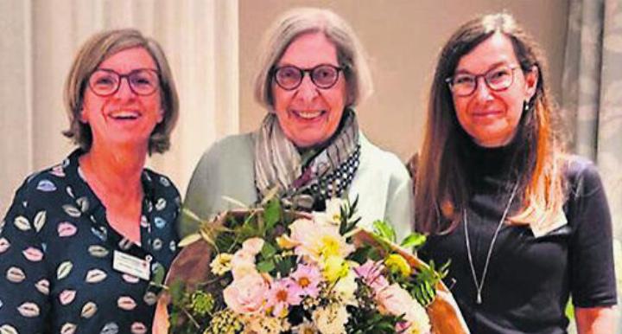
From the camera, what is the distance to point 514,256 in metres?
1.66

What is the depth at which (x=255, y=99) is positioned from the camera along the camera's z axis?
1587 millimetres

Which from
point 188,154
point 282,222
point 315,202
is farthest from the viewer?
point 188,154

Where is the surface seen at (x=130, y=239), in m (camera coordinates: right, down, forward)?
(-0.29, 0.12, 1.44)

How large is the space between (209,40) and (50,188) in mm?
809

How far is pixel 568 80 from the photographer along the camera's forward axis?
265cm

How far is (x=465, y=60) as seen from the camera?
5.55ft

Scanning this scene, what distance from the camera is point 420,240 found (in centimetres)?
132

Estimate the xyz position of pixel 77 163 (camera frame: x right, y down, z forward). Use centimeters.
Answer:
(-39, -1, 147)

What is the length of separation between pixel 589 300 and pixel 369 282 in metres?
0.66

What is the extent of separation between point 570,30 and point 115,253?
68.1 inches

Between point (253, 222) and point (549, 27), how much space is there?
1.75 meters

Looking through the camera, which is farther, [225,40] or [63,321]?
[225,40]

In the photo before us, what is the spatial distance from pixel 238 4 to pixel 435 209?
95 cm

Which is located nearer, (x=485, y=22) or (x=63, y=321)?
(x=63, y=321)

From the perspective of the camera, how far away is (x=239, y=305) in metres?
1.17

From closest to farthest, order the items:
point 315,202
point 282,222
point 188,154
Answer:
point 282,222 → point 315,202 → point 188,154

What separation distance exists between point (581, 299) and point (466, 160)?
0.34 metres

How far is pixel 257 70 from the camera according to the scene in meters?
1.57

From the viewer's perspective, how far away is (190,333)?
4.01 ft

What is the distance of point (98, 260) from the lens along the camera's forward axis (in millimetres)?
1392

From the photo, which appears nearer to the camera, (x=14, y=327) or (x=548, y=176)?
(x=14, y=327)

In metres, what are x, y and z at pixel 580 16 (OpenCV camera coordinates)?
(0.79, -0.44, 2.62)
